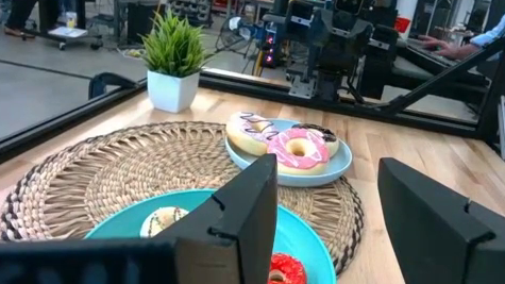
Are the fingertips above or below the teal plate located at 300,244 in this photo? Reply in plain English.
The fingertips appear above the teal plate located at 300,244 in the photo.
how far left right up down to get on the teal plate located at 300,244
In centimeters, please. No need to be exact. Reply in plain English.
1 centimetre left and 17 centimetres down in the gripper frame.
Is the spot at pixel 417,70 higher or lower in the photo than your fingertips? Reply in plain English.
In the photo, the spot at pixel 417,70 appears higher than the fingertips.
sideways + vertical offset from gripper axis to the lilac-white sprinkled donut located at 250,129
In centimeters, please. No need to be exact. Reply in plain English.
To line the gripper up with the lilac-white sprinkled donut located at 250,129 in its own frame, it should move 9 centimetres left and 15 centimetres down.
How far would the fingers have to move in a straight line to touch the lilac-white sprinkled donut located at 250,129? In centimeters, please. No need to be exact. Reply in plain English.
My estimate: 42 centimetres.
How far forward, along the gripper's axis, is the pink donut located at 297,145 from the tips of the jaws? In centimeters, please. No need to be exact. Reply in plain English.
Around 34 centimetres forward.
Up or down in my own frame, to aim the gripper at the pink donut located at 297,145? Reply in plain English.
For pointing at the pink donut located at 297,145, the required vertical shift in the gripper's frame is down.
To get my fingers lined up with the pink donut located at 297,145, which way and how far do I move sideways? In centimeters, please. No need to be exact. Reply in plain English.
Probably 2 centimetres left.
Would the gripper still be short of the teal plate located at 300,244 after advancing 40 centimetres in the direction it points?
no
